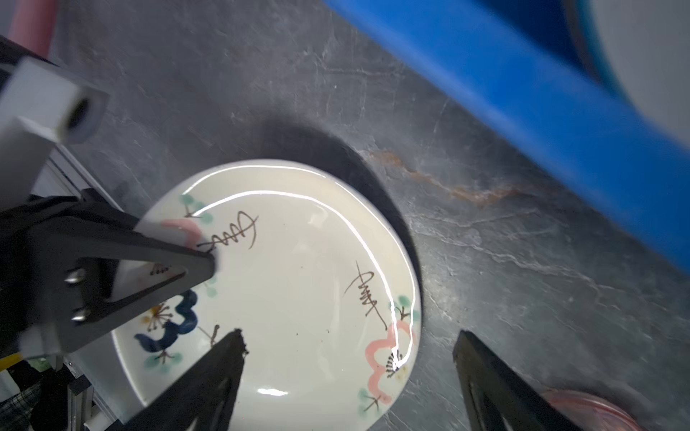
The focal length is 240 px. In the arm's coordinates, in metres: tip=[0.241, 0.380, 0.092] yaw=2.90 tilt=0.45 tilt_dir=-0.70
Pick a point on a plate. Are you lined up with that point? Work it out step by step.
Plate: pixel (312, 283)
Spot straight below the gripper: (387, 267)
Gap right in the picture ≈ -0.052 m
Gap up in the picture ≈ -0.021 m
Picture right, in the arm's axes = (cos(yaw), sin(yaw)) = (cos(2.90), sin(2.90)) = (-0.971, 0.239)
Picture up, in the arm's axes = (-sin(yaw), cos(yaw)) = (-0.239, -0.971)
Move = gap right * picture right + gap up * picture up = -0.052 * (-0.971, 0.239) + (-0.021) * (-0.239, -0.971) = (0.056, 0.008) m
Goal = tip + move = (0.241, 0.380) + (0.056, 0.008) = (0.297, 0.388) m
Length of the move = sqrt(0.056^2 + 0.008^2) = 0.057 m
Lined up (within 0.02 m)? 0.057 >= 0.02, so no
